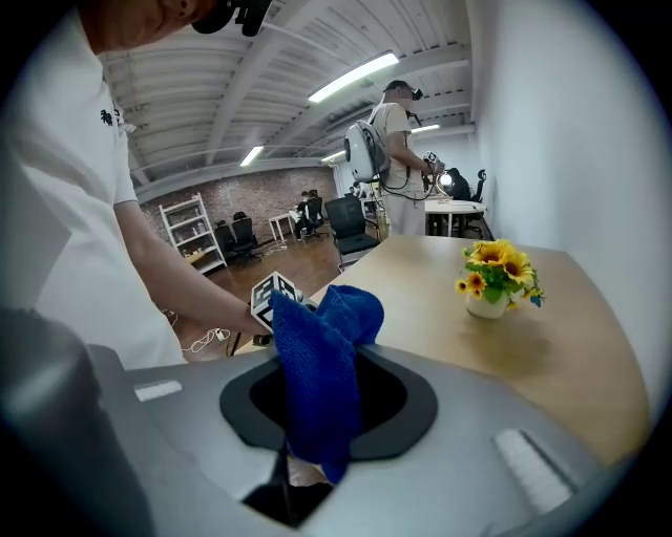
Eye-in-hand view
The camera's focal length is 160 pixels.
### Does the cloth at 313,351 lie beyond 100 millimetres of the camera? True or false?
false

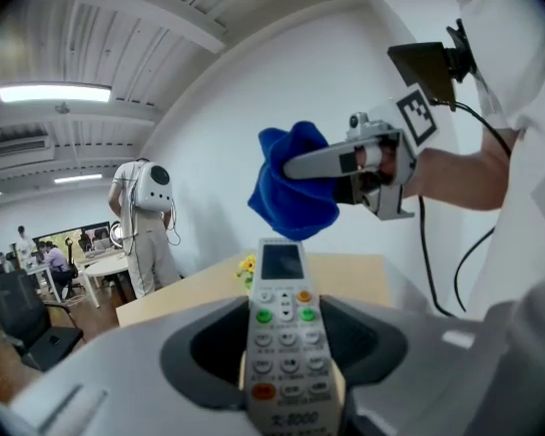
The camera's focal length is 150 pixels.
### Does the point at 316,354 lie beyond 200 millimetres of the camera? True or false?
false

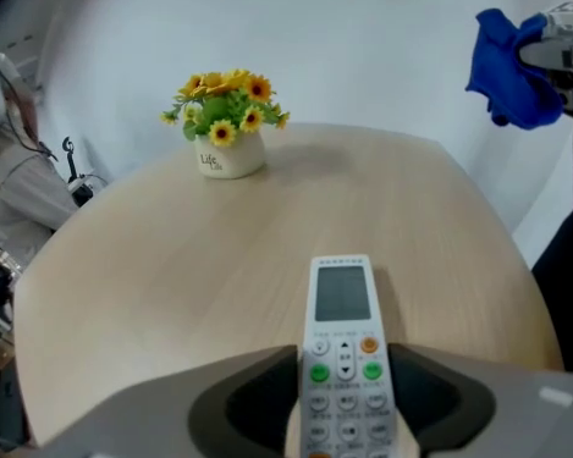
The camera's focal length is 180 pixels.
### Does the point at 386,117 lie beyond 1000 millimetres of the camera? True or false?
false

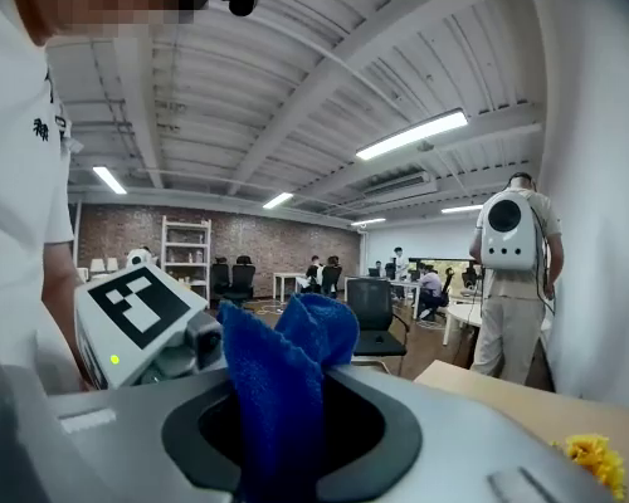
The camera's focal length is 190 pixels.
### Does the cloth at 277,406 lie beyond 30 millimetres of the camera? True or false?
true

